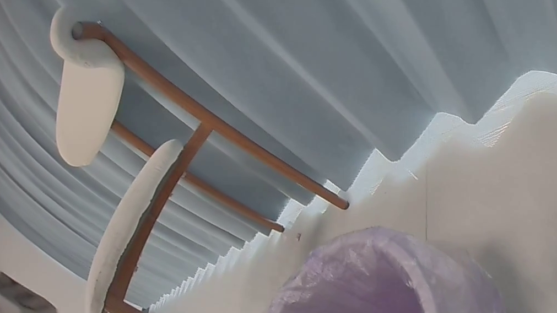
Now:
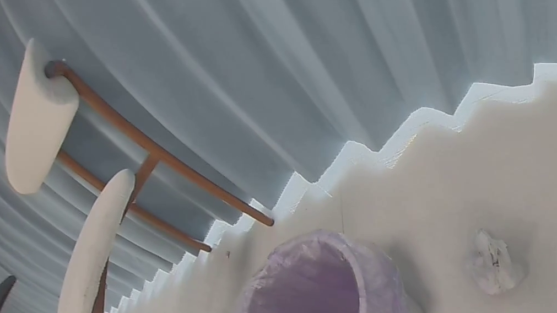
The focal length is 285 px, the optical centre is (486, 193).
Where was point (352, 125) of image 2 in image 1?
[444, 91]
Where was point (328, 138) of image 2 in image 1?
[414, 107]
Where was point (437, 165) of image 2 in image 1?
[553, 143]
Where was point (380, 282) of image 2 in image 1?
out of view
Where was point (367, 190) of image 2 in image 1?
[460, 173]
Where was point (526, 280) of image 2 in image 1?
out of view
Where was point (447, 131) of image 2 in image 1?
out of view
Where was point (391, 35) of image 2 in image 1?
out of view
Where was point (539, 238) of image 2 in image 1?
out of view
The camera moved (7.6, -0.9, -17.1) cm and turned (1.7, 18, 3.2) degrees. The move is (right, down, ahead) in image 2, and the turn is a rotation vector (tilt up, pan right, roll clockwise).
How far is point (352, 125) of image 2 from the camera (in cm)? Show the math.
In image 1: (444, 91)
Lens distortion: too large to triangulate
Depth: about 66.2 cm
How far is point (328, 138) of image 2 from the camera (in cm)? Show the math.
In image 1: (414, 107)
Lens distortion: too large to triangulate
Depth: about 71.1 cm
